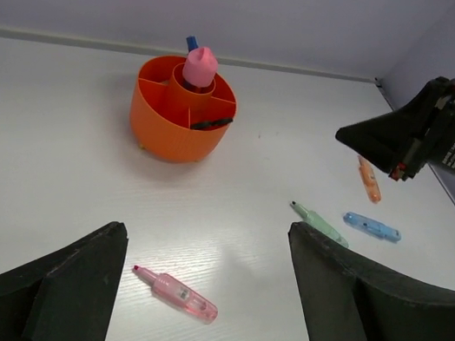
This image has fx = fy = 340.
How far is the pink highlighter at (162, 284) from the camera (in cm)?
42.1
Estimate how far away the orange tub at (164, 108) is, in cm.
45.3
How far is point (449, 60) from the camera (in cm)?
80.7
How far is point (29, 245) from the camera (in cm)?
38.6
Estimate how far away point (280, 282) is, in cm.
48.5
